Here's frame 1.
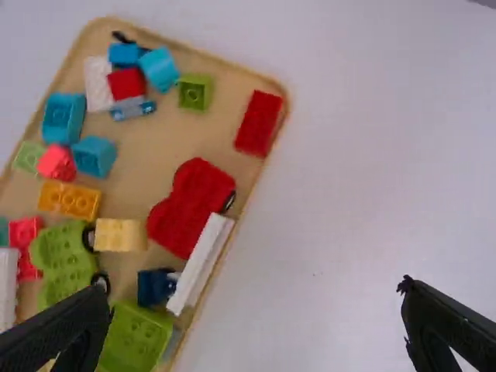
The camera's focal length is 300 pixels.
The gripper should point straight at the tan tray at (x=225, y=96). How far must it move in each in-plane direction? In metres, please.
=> Translate 0.033 m to the left and 0.016 m up.
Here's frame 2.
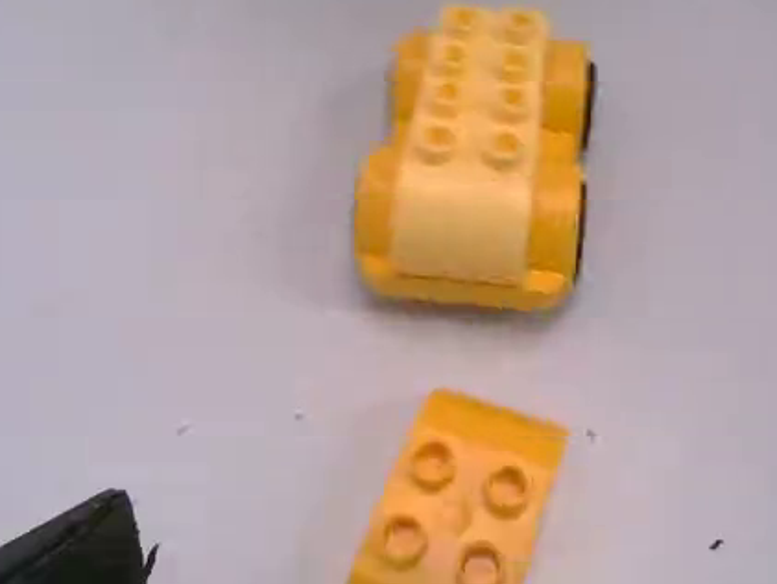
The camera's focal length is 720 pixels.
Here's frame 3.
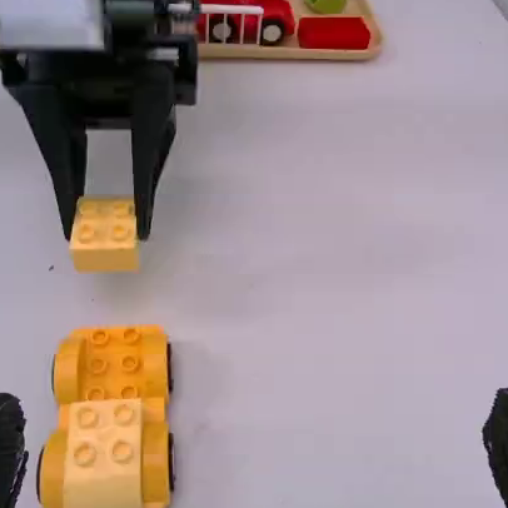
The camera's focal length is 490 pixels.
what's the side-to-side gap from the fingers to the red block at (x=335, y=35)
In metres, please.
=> For the red block at (x=335, y=35): 0.074 m to the right.
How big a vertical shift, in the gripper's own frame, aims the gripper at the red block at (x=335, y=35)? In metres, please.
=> Roughly 0.044 m up.
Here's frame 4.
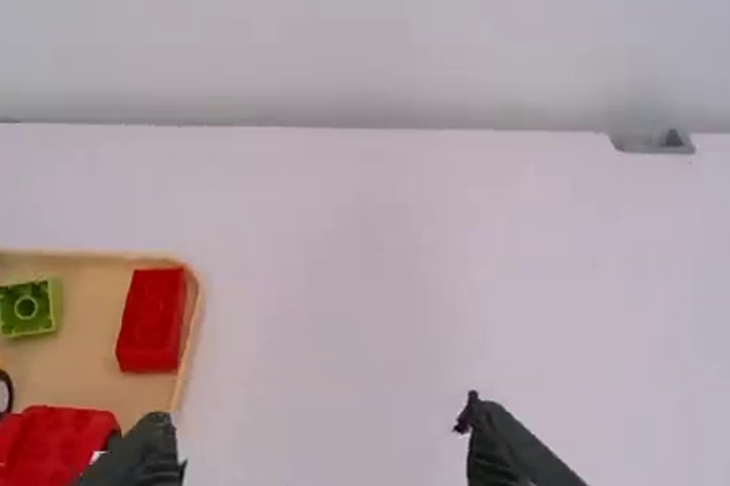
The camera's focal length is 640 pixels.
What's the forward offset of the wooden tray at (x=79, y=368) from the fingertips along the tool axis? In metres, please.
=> The wooden tray at (x=79, y=368) is 0.226 m ahead.
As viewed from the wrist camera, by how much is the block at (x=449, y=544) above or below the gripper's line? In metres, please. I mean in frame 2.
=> 0.038 m down in the tool frame.
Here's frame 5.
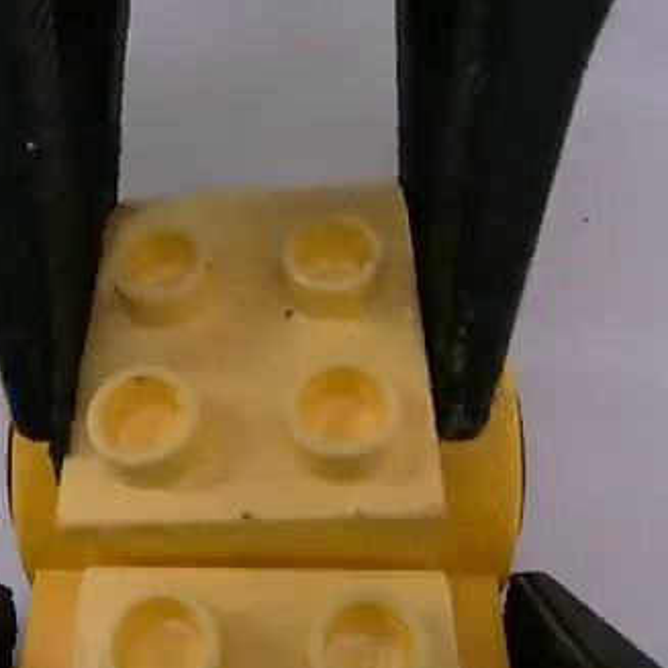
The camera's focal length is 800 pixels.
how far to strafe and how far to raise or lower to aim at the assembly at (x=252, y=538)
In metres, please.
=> Slide 0.002 m to the left and 0.029 m up.
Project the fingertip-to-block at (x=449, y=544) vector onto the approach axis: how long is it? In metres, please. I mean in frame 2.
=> Roughly 0.033 m ahead of the tips.
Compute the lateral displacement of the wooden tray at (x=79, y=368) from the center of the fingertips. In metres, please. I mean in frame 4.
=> Close to 0.142 m to the left.
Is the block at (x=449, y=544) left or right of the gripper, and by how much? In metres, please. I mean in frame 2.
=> 0.008 m to the left or so.
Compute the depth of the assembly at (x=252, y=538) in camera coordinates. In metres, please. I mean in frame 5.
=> Roughly 0.066 m from the viewpoint.
